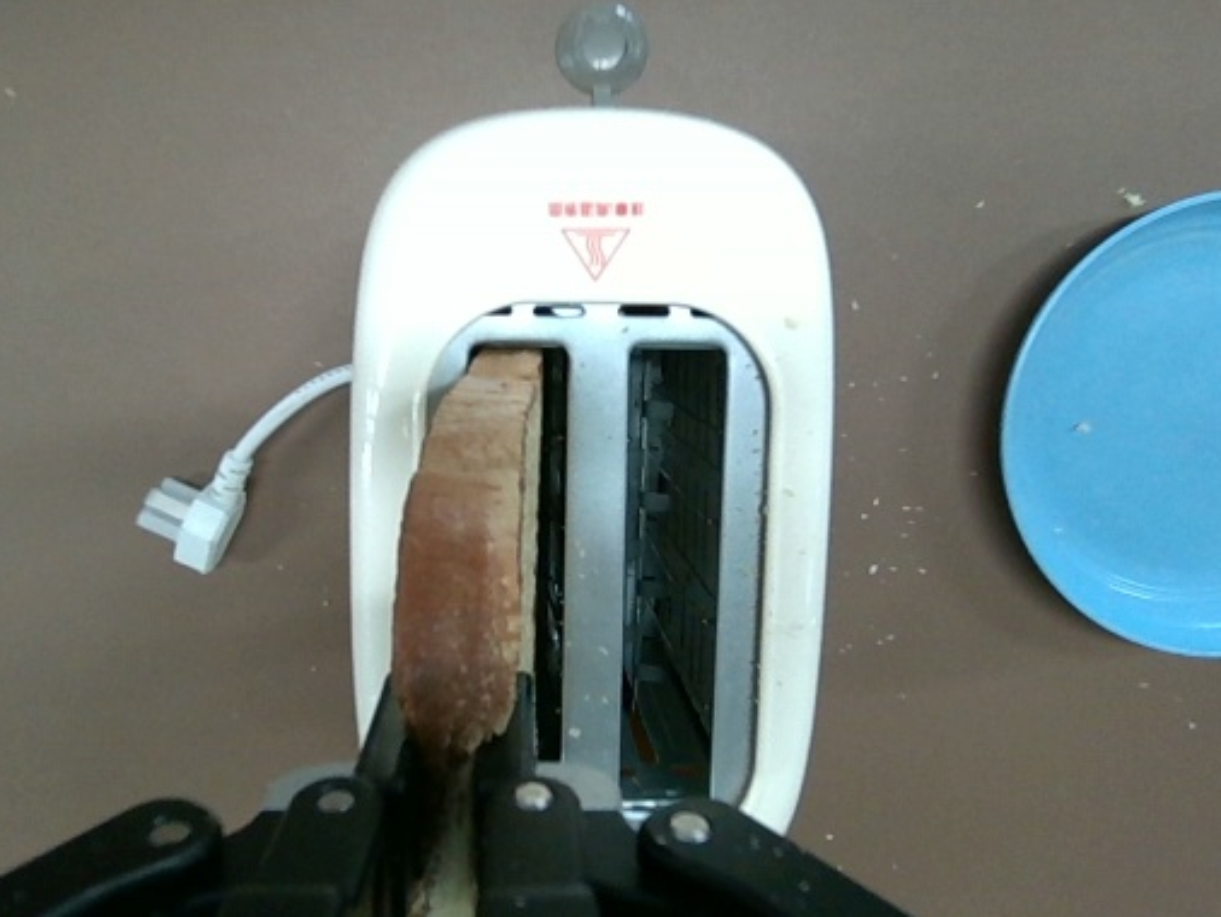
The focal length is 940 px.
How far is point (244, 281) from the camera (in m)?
0.390
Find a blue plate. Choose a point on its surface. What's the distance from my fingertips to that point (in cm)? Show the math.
Where the fingertips would meet: at (456, 726), depth ≈ 16.4 cm
Blue plate: at (1142, 399), depth ≈ 39.8 cm
Ahead = object depth - fingertip depth = 39.8 - 16.4 = 23.4 cm
Right of the fingertips ≈ 28.0 cm
Down from the fingertips ≈ -5.1 cm
Total distance = √(ahead² + right² + down²) = √(23.4² + 28.0² + (-5.1)²) = 36.8 cm
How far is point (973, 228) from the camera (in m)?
0.397
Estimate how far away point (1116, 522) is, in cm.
40.4
